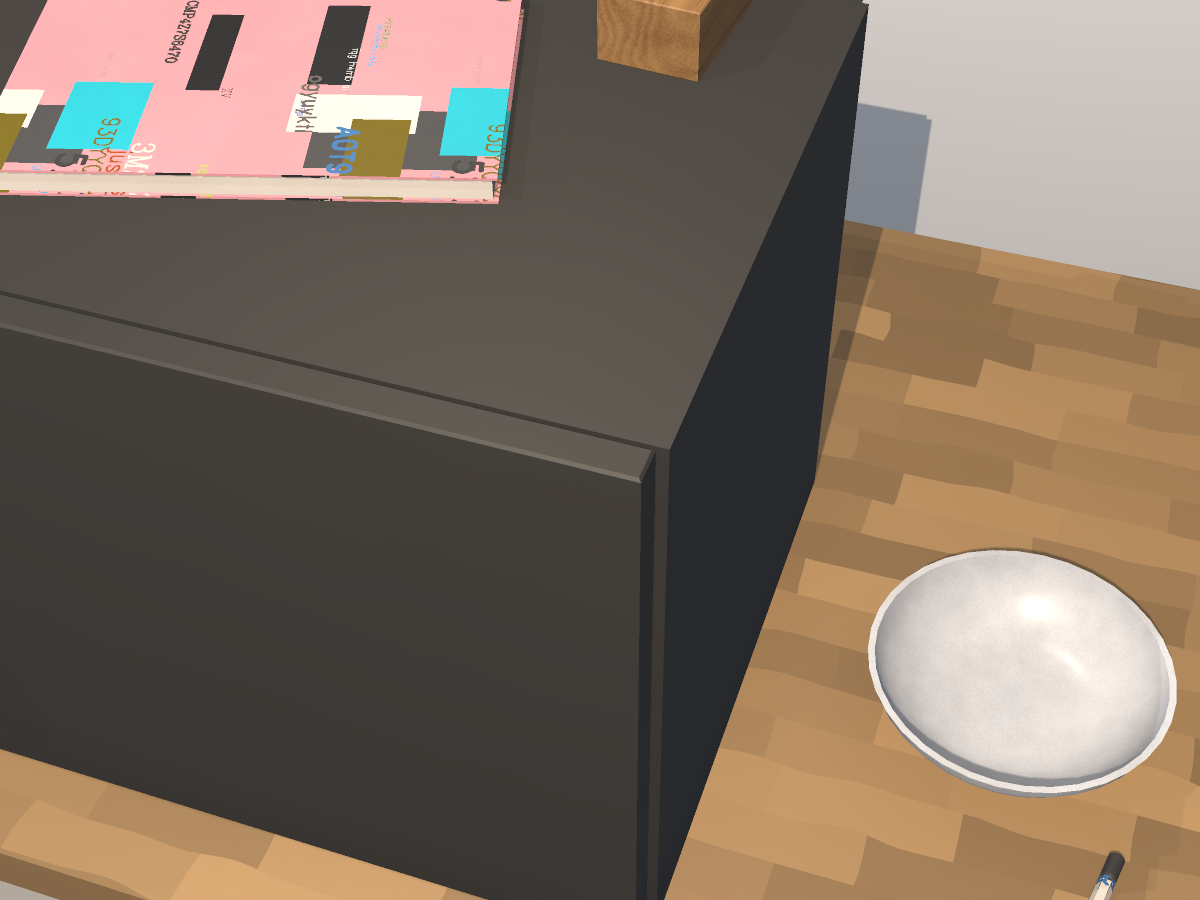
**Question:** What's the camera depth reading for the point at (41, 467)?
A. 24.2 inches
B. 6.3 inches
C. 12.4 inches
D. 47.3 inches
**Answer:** A.

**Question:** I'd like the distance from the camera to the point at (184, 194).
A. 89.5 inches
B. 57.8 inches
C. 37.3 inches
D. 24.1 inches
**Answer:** D.

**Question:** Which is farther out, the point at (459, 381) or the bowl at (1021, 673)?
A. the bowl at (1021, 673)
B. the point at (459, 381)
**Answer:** A.

